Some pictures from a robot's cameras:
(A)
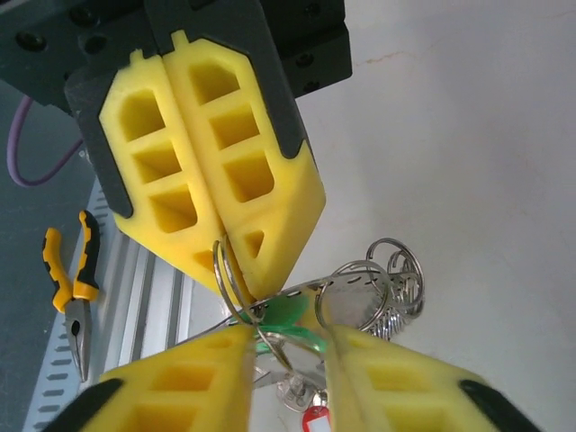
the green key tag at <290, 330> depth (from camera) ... 3.8 in
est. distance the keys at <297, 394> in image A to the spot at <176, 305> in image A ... 4.9 in
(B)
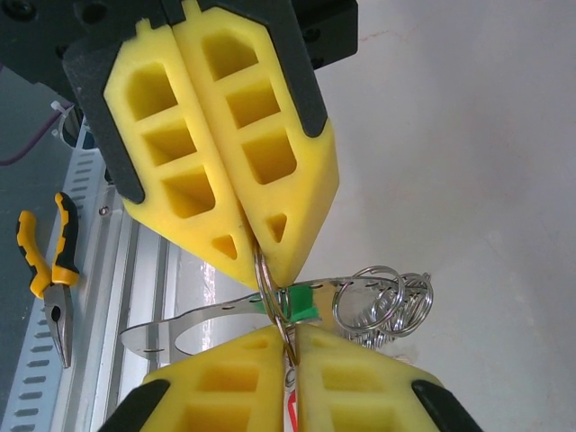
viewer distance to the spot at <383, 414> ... 2.3 in
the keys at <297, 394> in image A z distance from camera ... 9.6 in
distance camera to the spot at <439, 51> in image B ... 14.8 in
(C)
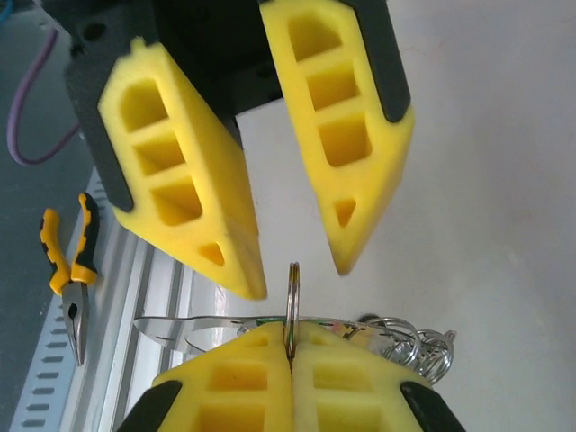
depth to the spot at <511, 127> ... 12.9 in
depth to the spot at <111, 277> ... 12.2 in
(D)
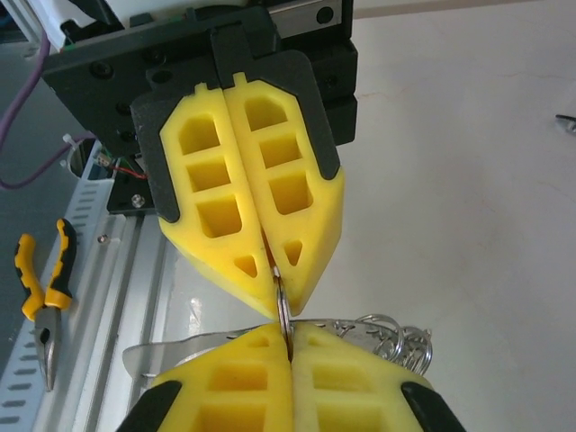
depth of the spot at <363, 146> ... 15.6 in
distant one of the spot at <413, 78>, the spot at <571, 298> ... The spot at <413, 78>
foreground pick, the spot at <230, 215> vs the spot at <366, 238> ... The spot at <230, 215>
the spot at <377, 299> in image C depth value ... 10.5 in
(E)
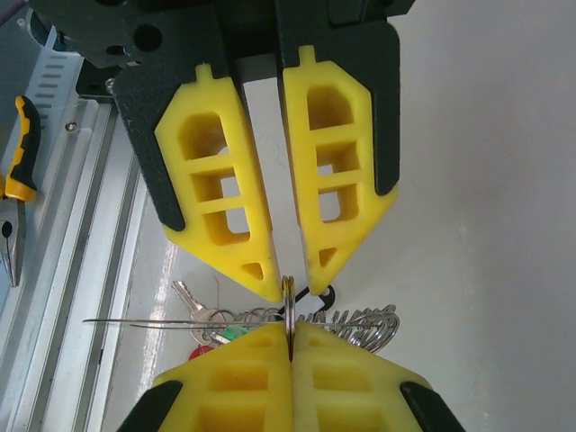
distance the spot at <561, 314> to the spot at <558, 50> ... 9.9 in
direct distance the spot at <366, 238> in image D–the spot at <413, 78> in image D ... 10.1 in
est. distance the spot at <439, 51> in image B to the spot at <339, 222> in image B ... 9.1 in
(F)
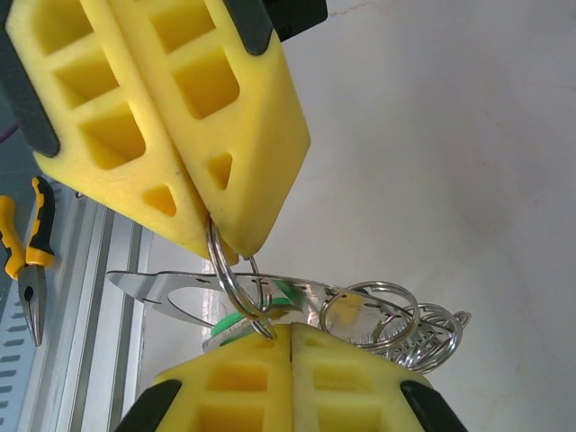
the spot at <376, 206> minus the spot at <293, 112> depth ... 8.2 in
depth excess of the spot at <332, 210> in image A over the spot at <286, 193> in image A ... 9.3 in
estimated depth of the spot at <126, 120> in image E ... 3.1 in
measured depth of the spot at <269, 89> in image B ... 3.0 in
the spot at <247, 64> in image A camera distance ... 3.2 in
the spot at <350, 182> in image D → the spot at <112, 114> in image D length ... 11.0 in
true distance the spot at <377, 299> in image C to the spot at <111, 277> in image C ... 8.9 in
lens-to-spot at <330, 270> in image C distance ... 11.2 in
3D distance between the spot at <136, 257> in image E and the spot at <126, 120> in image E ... 8.4 in
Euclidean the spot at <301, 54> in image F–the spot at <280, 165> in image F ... 13.3 in
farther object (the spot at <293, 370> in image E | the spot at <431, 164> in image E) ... The spot at <431, 164> in image E
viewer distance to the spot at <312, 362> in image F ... 2.8 in
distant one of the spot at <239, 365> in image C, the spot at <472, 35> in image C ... The spot at <472, 35> in image C
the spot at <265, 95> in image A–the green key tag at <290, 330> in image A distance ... 2.4 in
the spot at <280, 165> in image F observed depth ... 2.8 in
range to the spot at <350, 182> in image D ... 14.5 in
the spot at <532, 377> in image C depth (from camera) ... 8.9 in
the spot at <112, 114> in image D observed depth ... 4.7 in
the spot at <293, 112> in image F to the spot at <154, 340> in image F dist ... 9.6 in
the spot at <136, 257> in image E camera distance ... 10.7 in
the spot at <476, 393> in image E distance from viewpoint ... 9.5 in
